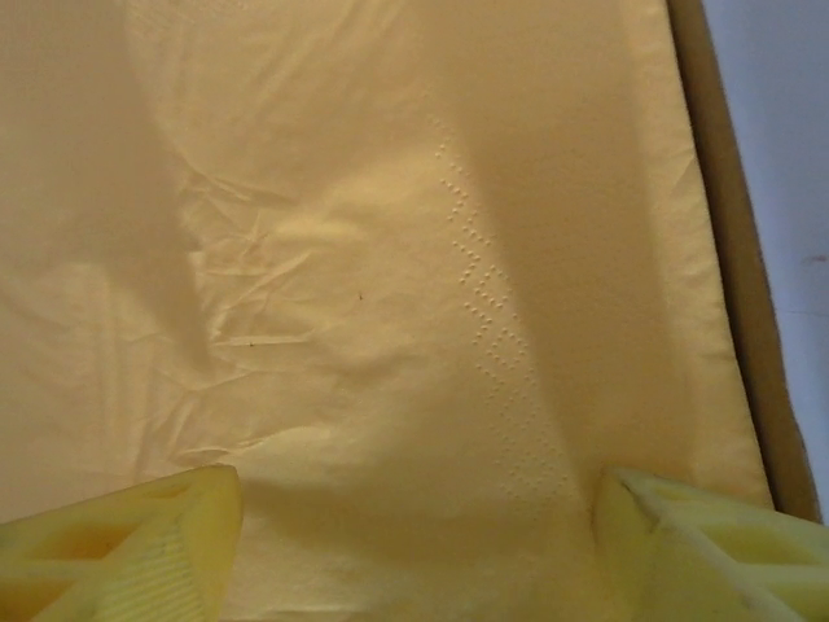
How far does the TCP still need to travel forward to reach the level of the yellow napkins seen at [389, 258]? Approximately 2.0 cm.
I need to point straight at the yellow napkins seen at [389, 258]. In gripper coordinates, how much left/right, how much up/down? Left by 0.6 cm / up by 3.8 cm.
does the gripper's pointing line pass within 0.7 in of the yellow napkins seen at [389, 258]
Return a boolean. False
